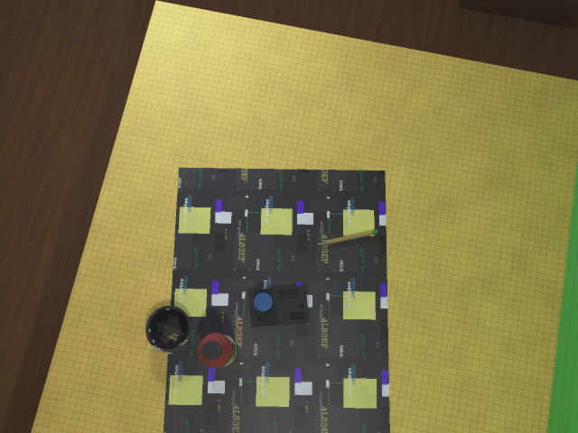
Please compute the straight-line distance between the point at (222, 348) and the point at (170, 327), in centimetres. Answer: approx. 17.4 cm
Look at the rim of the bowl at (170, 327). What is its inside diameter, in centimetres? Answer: approx. 7.3 cm
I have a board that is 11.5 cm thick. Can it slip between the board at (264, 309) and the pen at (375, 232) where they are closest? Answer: no
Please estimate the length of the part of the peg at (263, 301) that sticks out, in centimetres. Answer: approx. 4.2 cm
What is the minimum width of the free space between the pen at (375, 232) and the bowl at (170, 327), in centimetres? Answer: approx. 27.2 cm
